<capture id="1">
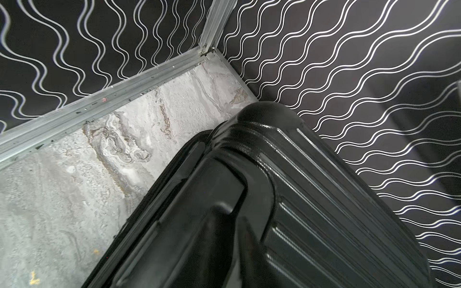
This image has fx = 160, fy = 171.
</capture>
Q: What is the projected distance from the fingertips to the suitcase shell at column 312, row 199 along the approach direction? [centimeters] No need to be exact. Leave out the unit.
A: 5
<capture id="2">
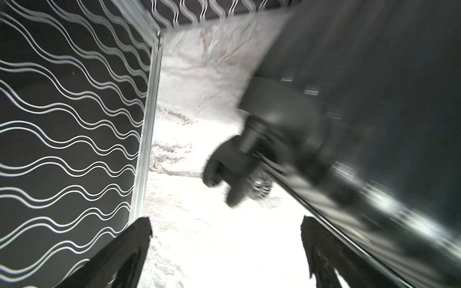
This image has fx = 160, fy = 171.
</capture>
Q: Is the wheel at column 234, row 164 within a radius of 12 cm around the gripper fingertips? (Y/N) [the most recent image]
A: Y
